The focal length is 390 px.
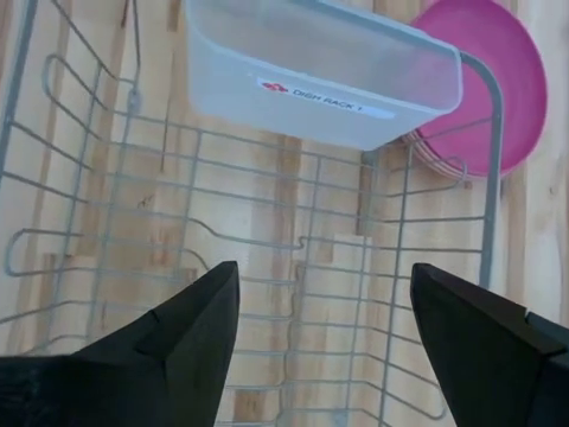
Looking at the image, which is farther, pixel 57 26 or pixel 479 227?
pixel 479 227

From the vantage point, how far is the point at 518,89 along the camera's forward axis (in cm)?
43.0

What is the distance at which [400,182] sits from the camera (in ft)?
1.396

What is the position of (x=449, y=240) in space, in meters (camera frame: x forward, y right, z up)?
(0.439, 0.192, -0.031)

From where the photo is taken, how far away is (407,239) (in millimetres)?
423

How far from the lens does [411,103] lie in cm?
26.7

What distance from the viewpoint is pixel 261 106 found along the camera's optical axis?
0.295 m

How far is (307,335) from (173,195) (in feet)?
0.617

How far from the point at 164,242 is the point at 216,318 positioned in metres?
0.284

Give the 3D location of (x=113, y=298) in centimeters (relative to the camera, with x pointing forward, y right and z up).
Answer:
(33.3, -14.8, -7.3)

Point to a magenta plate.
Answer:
(502, 82)

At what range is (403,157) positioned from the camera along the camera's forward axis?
428mm

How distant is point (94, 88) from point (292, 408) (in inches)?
13.70

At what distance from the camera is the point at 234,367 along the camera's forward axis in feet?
1.174

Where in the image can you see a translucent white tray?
(317,71)

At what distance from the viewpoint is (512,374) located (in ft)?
0.210

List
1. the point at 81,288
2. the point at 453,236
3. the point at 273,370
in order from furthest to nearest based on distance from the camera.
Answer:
1. the point at 453,236
2. the point at 273,370
3. the point at 81,288

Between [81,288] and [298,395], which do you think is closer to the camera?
[81,288]

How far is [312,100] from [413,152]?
20.2 cm
